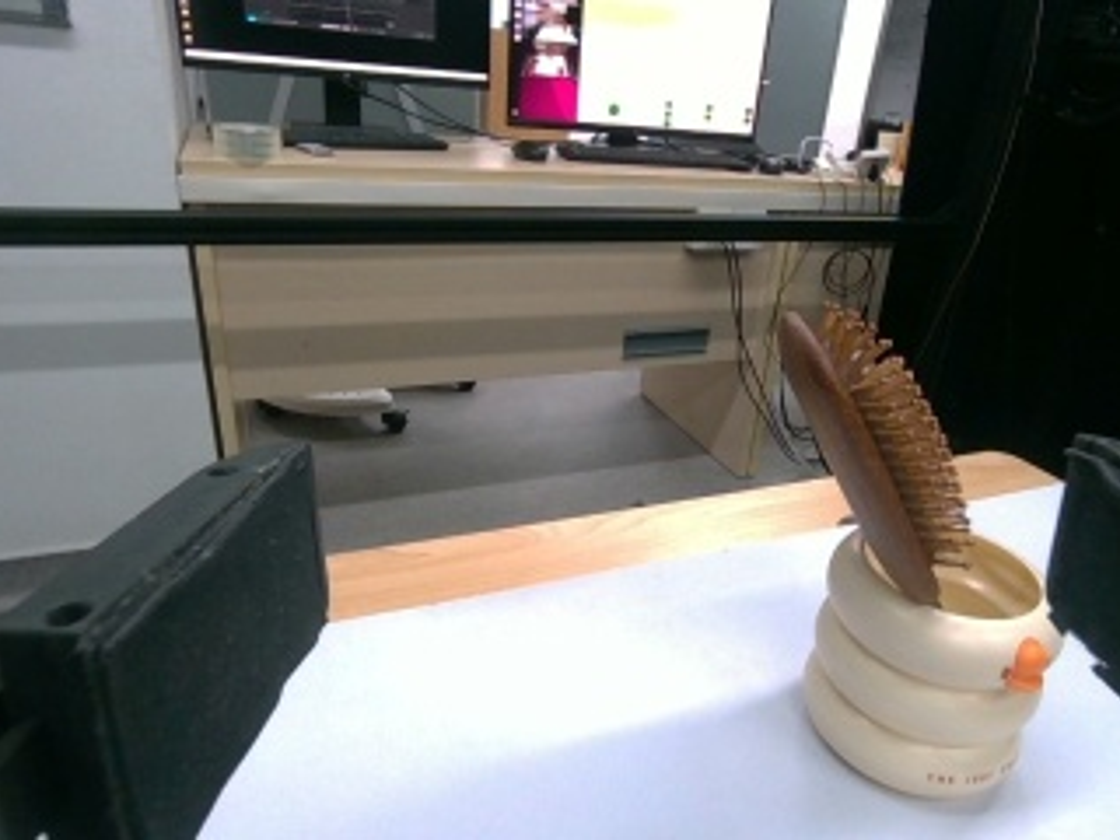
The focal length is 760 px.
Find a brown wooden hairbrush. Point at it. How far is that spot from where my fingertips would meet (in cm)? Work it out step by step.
Where the fingertips would meet: pixel (671, 470), depth ≈ 11.4 cm
Brown wooden hairbrush: pixel (880, 439), depth ≈ 28.3 cm
Forward = object depth - fingertip depth = 28.3 - 11.4 = 16.9 cm
Right of the fingertips ≈ 9.2 cm
Down from the fingertips ≈ 0.0 cm
Straight-line distance = √(forward² + right² + down²) = √(16.9² + 9.2² + 0.0²) = 19.2 cm
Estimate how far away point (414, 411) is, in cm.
211.0
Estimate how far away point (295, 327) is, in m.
1.37
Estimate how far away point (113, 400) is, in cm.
126.7
